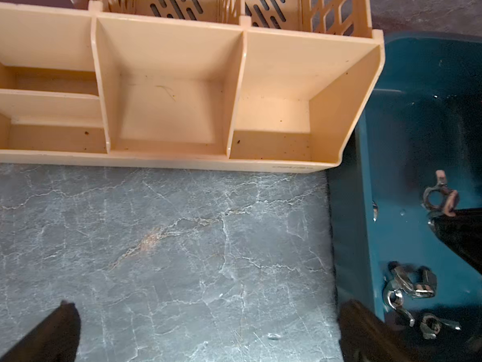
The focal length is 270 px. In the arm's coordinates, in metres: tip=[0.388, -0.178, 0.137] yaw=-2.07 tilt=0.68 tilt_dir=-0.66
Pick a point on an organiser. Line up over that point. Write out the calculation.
Organiser: pixel (218, 62)
Where the gripper would land: (188, 261)
Gap right in the picture ~ 0.015 m
Gap up in the picture ~ 0.125 m
Picture right, in the arm's axes = (cos(yaw), sin(yaw)) = (cos(-2.07), sin(-2.07)) = (-0.479, -0.878)
Picture up, in the arm's axes = (-sin(yaw), cos(yaw)) = (0.878, -0.479)
Move = gap right * picture right + gap up * picture up = 0.015 * (-0.479, -0.878) + 0.125 * (0.878, -0.479) = (0.103, -0.073) m
New position = tip + move = (0.388, -0.178) + (0.103, -0.073) = (0.491, -0.251) m
Length of the move = sqrt(0.103**2 + (-0.073)**2) = 0.126 m
Lined up already (within 0.02 m)? 0.126 >= 0.02, so no
